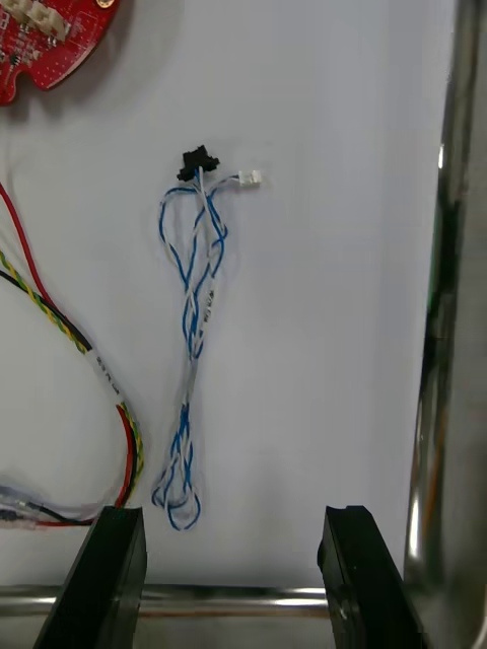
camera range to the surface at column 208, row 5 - 13.5 centimetres
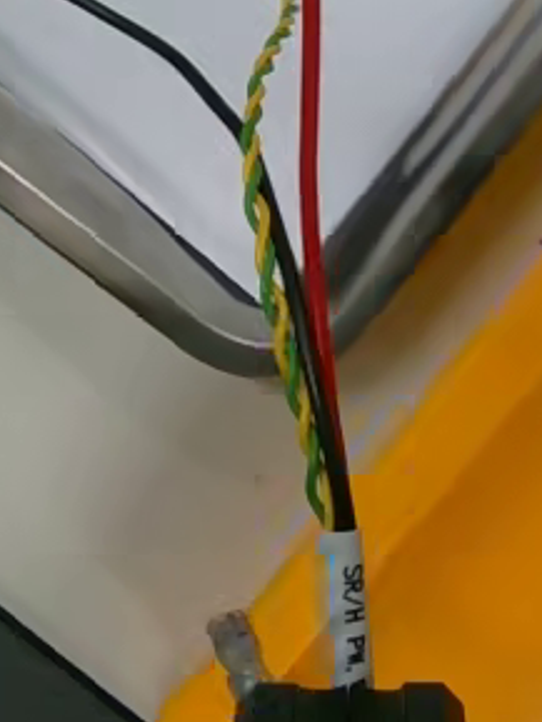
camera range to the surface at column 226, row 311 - 28.1 centimetres
